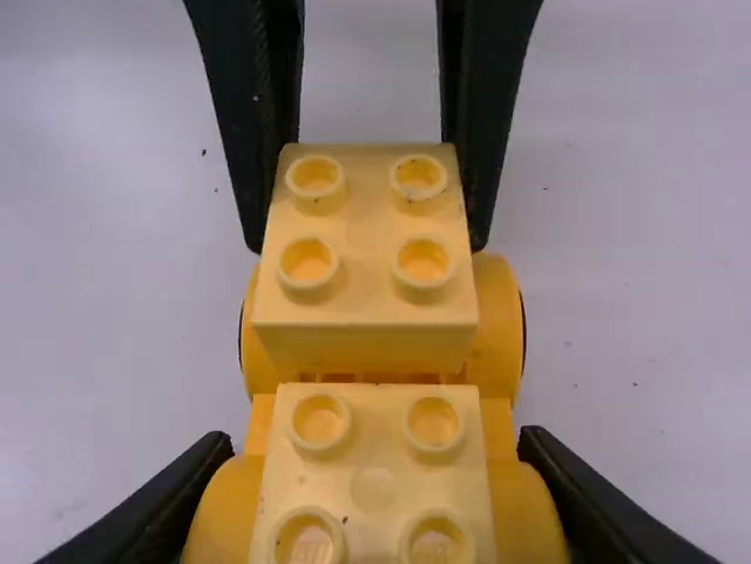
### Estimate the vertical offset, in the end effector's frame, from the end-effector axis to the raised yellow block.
Offset is 4.9 centimeters up.

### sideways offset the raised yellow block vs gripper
0.2 centimeters to the left, more or less.

